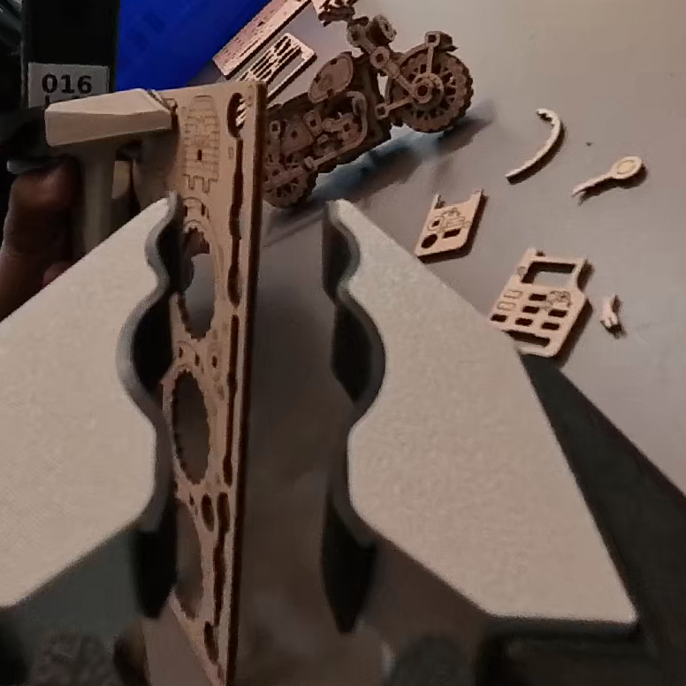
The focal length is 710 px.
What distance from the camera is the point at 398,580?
7.4 centimetres

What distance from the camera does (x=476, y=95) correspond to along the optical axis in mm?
316

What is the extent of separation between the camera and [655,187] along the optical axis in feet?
0.728

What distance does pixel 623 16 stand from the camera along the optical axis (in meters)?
0.282

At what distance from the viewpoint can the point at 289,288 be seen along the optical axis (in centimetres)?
31.7

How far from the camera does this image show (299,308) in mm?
302

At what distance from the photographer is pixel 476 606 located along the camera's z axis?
0.069 meters
